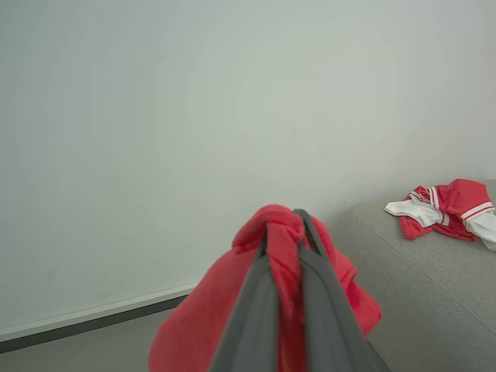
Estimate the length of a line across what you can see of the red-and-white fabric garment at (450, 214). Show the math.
Physical size ≈ 12.5 cm
Edges: (447, 235), (456, 180)
Apparent size = √((456 − 447)² + (235 − 180)²) = 56 px
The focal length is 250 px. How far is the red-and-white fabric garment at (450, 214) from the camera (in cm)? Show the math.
Depth = focal length × physical size / apparent size = 250 × 12.5 / 56 = 55.8 cm
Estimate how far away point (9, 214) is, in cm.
42.6
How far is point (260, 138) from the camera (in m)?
0.582
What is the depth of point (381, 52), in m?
0.615
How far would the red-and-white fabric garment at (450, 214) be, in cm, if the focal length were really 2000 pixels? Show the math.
Depth = focal length × physical size / apparent size = 2000 × 12.5 / 56 = 446.4 cm
